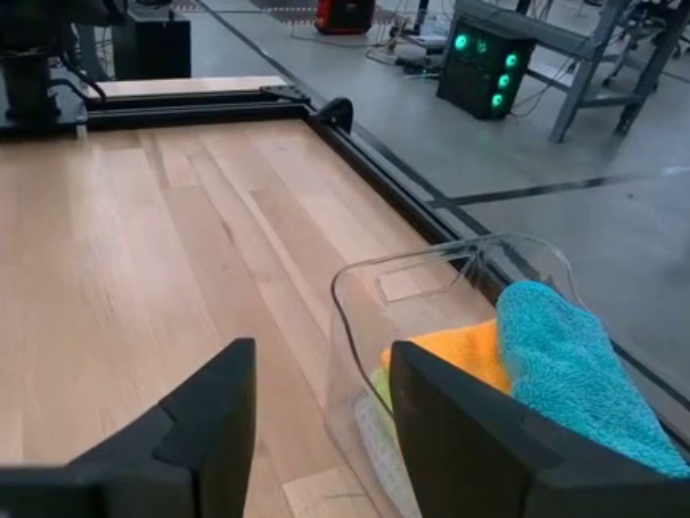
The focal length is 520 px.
how far the orange towel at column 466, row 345 from gripper fingers
Give it in cm. Return JSON.

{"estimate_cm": 23}

